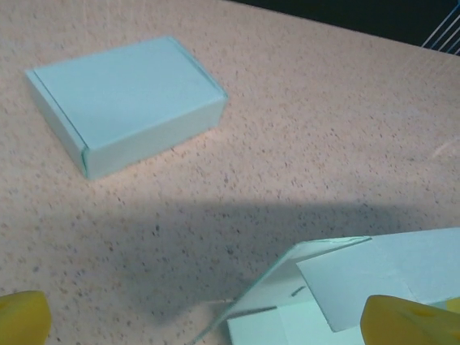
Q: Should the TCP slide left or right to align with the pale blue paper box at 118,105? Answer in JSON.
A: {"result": "left"}
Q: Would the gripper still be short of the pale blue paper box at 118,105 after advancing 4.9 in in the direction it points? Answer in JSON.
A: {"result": true}
